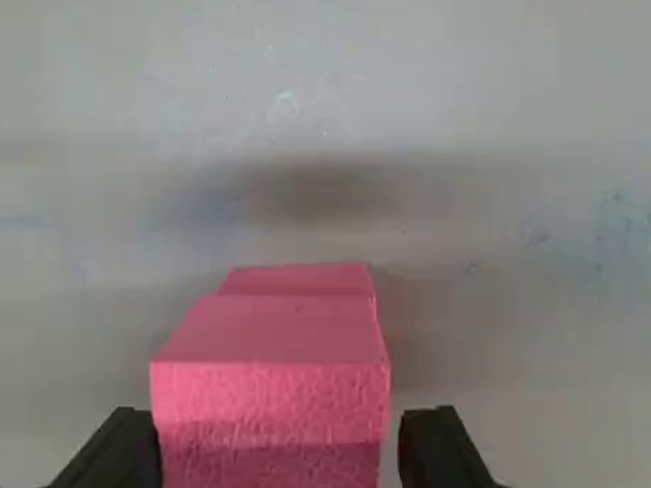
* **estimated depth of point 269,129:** 24.1 centimeters
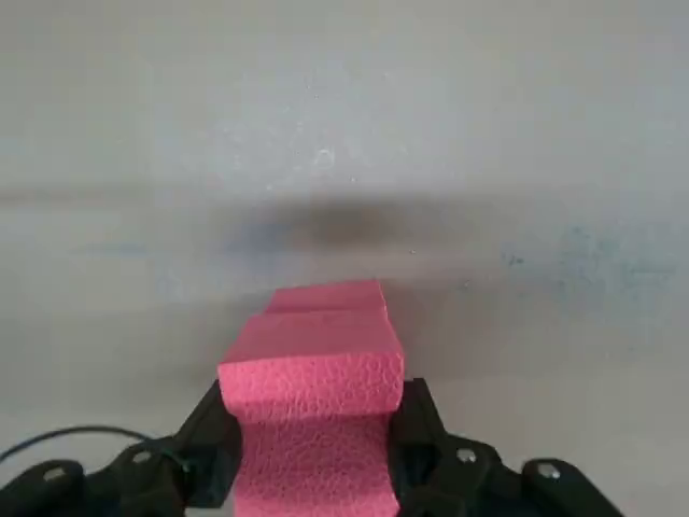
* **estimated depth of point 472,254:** 24.9 centimeters
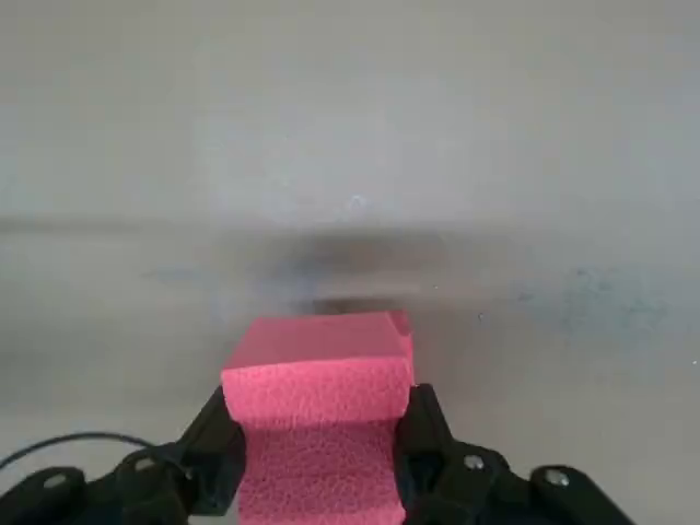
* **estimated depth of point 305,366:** 11.8 centimeters
